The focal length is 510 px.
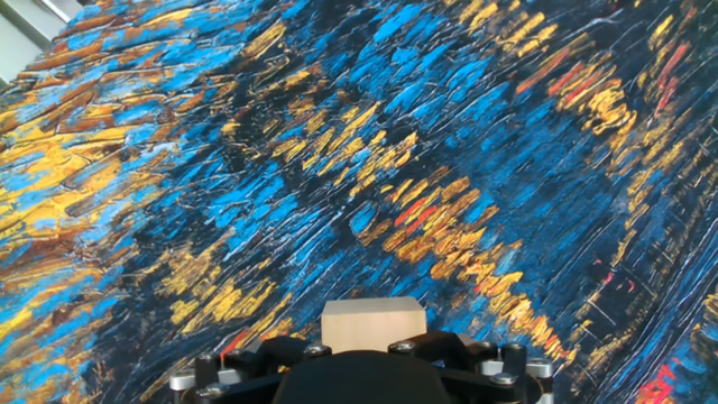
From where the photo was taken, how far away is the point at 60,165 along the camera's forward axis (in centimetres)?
34.2

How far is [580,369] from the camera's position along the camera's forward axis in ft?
1.145

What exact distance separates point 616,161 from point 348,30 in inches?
8.18

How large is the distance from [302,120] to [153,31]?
118 millimetres

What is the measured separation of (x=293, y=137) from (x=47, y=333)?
20.9cm

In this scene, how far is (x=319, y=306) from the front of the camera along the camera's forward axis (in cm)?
34.5

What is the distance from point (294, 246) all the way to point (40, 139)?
0.185m

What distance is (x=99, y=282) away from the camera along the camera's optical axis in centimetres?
34.0

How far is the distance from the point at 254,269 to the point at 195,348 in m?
0.065

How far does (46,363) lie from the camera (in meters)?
0.337

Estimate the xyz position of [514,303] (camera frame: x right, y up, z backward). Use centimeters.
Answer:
(10.4, -6.4, -34.8)

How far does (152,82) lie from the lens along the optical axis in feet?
1.137

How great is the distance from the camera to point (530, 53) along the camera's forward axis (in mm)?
356

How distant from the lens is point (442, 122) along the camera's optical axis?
35.2 centimetres

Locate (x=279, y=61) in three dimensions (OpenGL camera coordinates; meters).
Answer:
(-0.057, 0.102, -0.349)

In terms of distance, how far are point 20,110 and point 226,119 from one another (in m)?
0.138

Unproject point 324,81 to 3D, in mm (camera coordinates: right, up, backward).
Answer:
(-27, 89, -350)

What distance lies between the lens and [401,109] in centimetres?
35.1
